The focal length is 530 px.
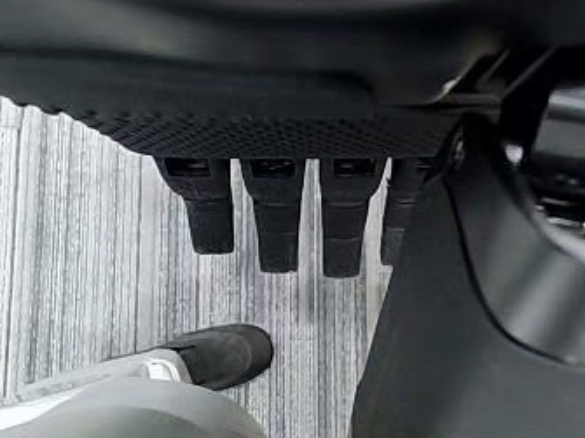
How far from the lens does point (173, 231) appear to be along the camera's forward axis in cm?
60.0

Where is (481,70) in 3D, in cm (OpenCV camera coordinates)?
(2.3, -1.8, 6.4)

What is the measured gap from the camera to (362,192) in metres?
0.137

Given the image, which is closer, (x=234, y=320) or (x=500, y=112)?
(x=500, y=112)

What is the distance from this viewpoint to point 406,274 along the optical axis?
0.240 ft

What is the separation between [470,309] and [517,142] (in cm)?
2.2

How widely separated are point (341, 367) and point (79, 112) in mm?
561

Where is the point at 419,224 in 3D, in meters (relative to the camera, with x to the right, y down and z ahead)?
(0.017, 0.001, 0.070)

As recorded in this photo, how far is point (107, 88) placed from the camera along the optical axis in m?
0.066

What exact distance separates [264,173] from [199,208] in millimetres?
32

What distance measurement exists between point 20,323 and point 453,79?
592 mm

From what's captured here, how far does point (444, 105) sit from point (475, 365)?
3.8 cm

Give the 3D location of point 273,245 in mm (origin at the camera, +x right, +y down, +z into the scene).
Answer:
(-7, 10, 196)

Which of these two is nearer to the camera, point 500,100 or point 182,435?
point 500,100

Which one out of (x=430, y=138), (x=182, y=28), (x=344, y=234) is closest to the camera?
(x=182, y=28)

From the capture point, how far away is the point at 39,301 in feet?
1.853

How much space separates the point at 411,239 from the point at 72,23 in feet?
0.157

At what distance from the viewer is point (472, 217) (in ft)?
0.194

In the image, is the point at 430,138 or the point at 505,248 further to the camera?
the point at 430,138

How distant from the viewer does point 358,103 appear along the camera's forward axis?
6.6cm

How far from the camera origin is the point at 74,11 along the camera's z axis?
54 millimetres

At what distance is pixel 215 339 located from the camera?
54.6cm

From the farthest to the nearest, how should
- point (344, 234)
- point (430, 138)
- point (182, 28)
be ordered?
point (344, 234)
point (430, 138)
point (182, 28)
